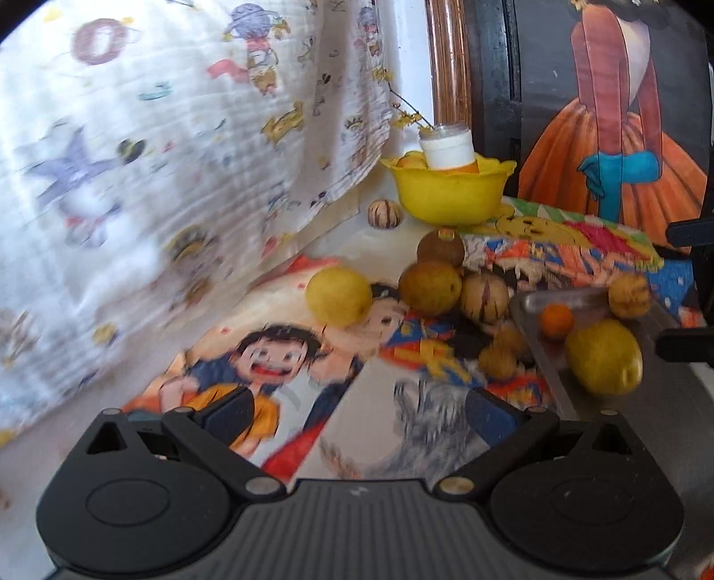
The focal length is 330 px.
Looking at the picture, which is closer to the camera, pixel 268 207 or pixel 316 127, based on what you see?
pixel 268 207

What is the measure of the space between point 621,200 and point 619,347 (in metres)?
0.75

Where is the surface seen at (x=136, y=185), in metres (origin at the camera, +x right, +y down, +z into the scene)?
(-0.126, -0.070, 0.146)

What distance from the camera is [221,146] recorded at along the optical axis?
0.19 metres

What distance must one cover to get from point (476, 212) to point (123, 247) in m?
0.45

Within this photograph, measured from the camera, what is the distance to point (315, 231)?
1.344ft

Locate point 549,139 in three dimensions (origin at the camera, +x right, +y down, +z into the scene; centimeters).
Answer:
(47.8, -42.9, 65.1)

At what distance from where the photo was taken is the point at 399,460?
182mm

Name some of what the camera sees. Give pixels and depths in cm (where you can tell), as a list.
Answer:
- metal tray (670, 402)
- yellow bowl (449, 196): 44.4 cm
- fruits (431, 288): 28.0 cm
- cartoon mat (268, 357): 27.4 cm

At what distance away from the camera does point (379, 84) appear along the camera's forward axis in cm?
41.7

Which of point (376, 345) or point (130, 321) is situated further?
point (376, 345)

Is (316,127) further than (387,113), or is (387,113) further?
(387,113)

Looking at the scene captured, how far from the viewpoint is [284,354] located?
0.28 metres

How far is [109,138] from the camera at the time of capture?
12.2cm

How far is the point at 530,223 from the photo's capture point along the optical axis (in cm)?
50.7

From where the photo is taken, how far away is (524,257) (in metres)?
0.38

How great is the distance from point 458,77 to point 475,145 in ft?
0.90

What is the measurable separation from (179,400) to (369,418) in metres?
0.15
